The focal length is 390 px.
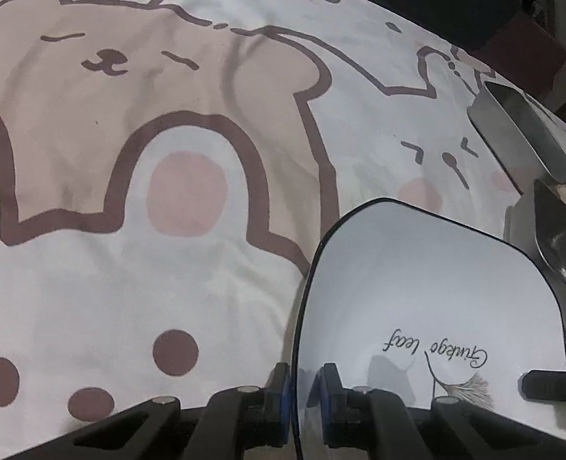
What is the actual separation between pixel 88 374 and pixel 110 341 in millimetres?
18

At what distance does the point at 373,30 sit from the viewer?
405mm

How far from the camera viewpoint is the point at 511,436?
0.219 ft

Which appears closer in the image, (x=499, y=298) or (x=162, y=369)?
(x=162, y=369)

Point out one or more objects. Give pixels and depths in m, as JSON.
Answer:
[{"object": "bear-print tablecloth", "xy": [102, 163], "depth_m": 0.194}]

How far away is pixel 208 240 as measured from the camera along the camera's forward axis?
19.2 cm

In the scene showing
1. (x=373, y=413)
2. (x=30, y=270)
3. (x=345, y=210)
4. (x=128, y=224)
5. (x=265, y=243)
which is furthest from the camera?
(x=345, y=210)

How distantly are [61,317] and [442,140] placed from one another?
323 mm

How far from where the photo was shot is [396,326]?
0.195m

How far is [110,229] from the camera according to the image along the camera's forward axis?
0.177m

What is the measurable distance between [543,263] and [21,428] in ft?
1.007

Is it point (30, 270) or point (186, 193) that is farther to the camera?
point (186, 193)

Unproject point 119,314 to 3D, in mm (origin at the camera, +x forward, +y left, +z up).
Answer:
(158, 73, -35)

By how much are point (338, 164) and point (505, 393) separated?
0.182m

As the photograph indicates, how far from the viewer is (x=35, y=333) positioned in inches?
5.49

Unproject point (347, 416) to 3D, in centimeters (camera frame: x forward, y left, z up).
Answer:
(9.5, -1.7, -5.0)

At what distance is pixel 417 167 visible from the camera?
288 mm

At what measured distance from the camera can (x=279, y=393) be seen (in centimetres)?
10.6
